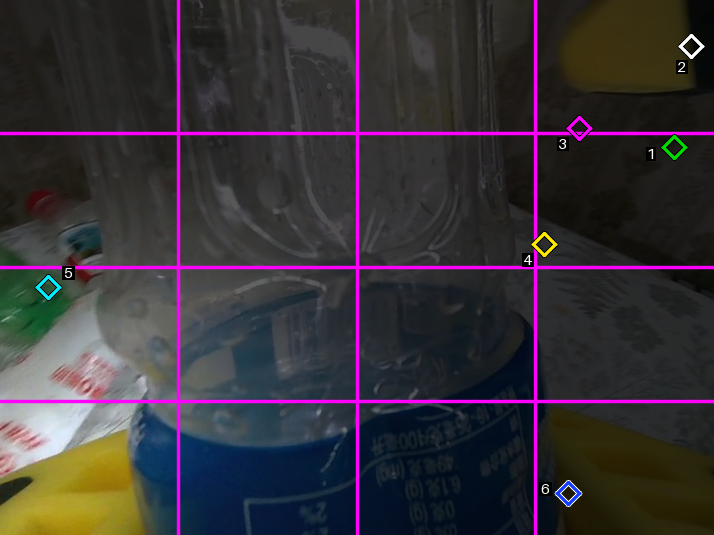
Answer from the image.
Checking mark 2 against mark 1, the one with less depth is mark 2.
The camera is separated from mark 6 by 70 millimeters.
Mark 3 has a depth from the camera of 612 millimeters.
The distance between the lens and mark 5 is 368 millimeters.
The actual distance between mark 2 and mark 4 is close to 429 millimeters.
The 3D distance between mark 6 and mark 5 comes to 424 millimeters.
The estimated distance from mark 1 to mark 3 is 118 millimeters.
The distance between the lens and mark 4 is 587 millimeters.
